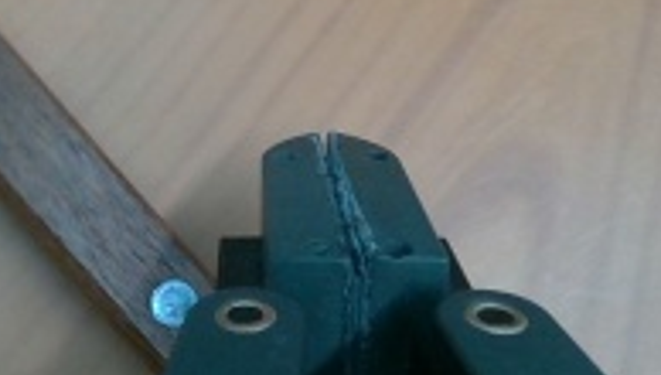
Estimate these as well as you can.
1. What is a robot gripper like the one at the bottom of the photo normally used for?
It is normally used for grasping and holding objects.
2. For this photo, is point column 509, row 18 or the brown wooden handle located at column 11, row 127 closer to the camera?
brown wooden handle located at column 11, row 127
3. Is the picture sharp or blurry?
The picture is rather blurry, with little fine detail.
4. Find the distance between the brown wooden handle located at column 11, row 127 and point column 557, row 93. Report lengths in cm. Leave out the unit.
9.7
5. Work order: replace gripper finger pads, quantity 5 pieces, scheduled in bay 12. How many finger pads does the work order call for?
5 pieces
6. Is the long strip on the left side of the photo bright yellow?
No, the strip on the left is brown.
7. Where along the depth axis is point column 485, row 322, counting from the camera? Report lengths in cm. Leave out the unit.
7.5
